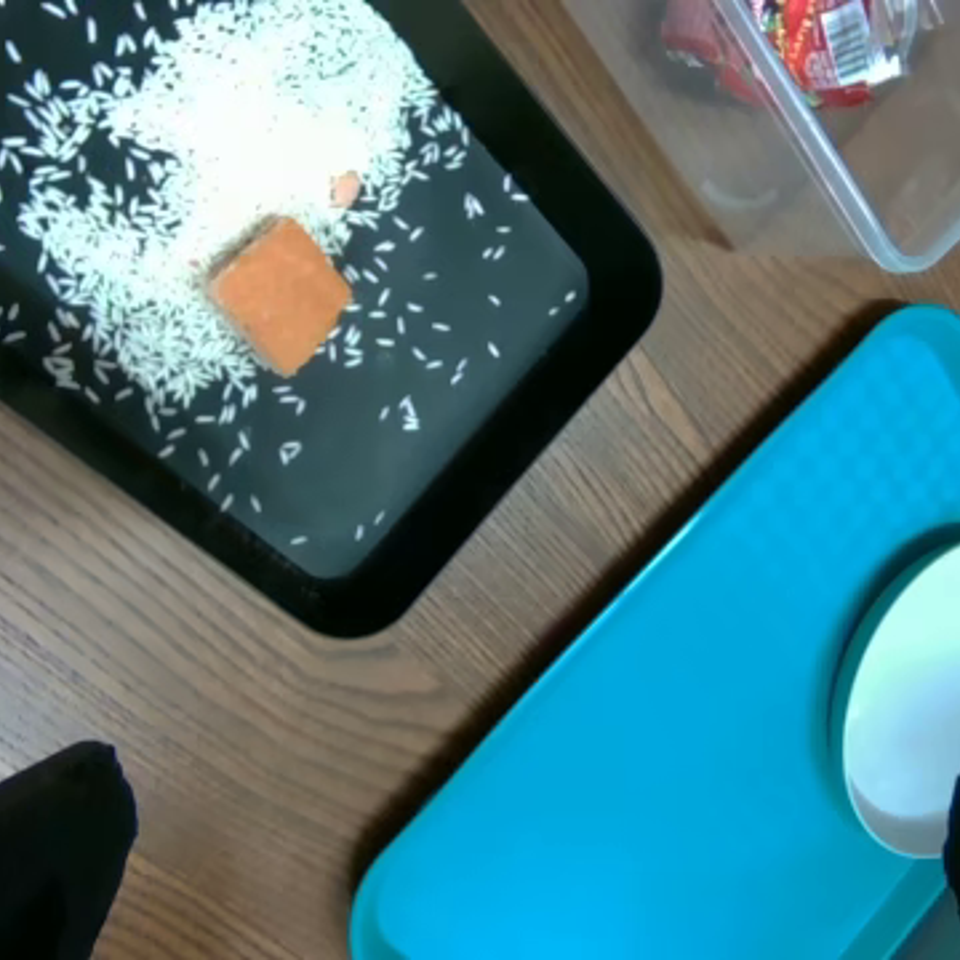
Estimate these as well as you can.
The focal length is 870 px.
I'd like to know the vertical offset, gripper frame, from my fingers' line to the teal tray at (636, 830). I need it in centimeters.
down 26.3 centimetres
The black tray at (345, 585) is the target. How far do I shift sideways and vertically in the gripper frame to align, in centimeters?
left 7.6 centimetres and down 11.1 centimetres
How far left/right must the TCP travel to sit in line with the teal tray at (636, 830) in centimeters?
right 4.6 centimetres
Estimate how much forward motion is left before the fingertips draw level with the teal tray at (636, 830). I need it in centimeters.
23.0 centimetres
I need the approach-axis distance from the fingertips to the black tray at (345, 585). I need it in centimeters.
21.2 centimetres
